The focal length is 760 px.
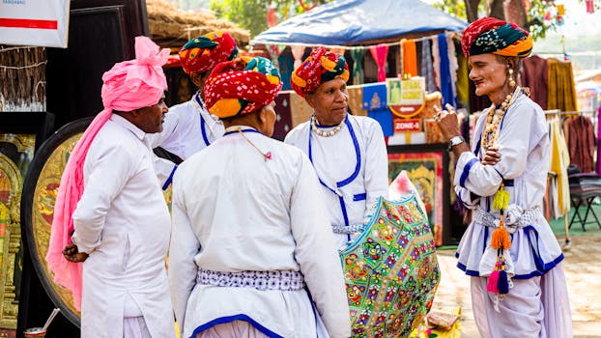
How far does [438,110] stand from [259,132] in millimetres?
1705

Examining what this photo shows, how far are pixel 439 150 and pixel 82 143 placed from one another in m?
7.03

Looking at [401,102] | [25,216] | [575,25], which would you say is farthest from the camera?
[575,25]

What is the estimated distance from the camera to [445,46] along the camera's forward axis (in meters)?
11.5

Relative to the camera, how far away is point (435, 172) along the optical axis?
33.2 feet

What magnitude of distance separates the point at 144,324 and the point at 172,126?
1443 millimetres

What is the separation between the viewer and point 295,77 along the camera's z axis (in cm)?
448

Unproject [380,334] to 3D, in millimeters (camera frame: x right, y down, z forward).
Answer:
(389, 808, 3730)

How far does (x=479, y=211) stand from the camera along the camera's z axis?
430cm

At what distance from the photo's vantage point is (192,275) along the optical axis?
2941mm

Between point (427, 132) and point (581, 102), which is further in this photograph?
point (581, 102)

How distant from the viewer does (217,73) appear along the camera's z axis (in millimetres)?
3020

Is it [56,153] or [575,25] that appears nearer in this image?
[56,153]

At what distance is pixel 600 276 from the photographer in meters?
8.78

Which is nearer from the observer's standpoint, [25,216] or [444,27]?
[25,216]

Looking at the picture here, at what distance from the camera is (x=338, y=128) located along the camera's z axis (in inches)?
173

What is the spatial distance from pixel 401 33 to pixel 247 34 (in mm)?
3214

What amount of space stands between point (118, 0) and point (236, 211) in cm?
302

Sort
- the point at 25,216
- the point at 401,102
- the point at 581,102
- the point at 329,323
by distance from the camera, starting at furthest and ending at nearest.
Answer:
the point at 581,102, the point at 401,102, the point at 25,216, the point at 329,323

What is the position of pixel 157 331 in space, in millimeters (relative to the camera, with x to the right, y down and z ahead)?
(-654, 747, 3510)

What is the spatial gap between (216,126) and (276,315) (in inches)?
78.4

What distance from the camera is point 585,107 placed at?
35250 millimetres

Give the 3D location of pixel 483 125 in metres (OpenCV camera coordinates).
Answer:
(1.05, -0.25, 4.37)
